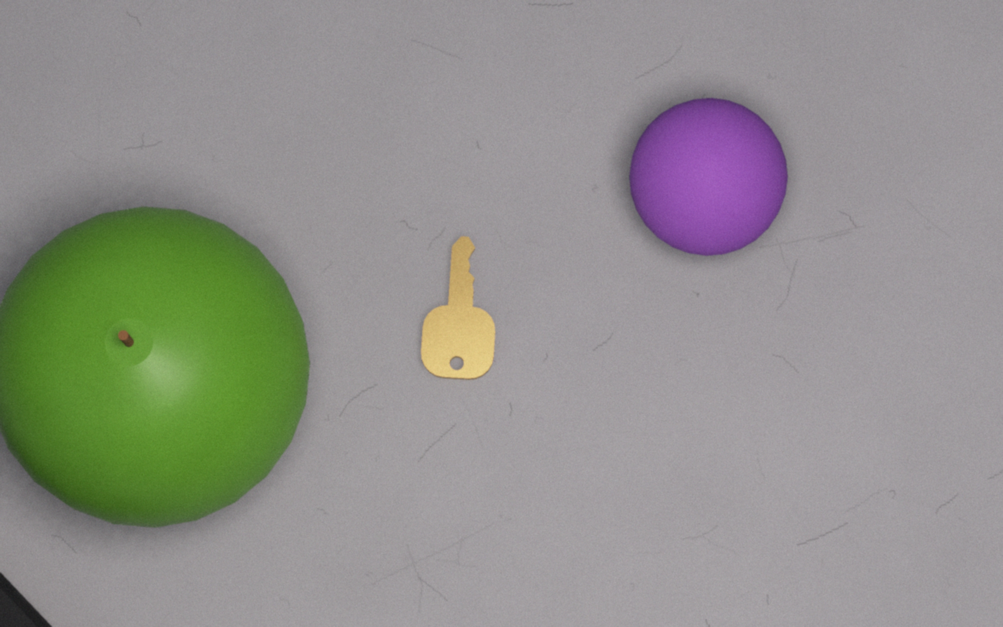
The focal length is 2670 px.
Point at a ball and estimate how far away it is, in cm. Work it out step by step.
Position in the image: (708, 176)
Edges: (634, 149), (781, 204)
Apparent size = √((781 - 634)² + (204 - 149)²) = 157 px
True size ≈ 4.2 cm
Depth = focal length · true size / apparent size = 2670 · 4.2 / 157 = 71.4 cm
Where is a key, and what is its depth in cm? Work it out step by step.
Position in the image: (458, 325)
Edges: (455, 379), (465, 236)
Apparent size = √((465 - 455)² + (379 - 236)²) = 143 px
True size ≈ 4.0 cm
Depth = focal length · true size / apparent size = 2670 · 4.0 / 143 = 74.7 cm
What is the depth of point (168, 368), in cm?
65.9
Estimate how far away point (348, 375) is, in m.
0.74
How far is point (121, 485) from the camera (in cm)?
66.8
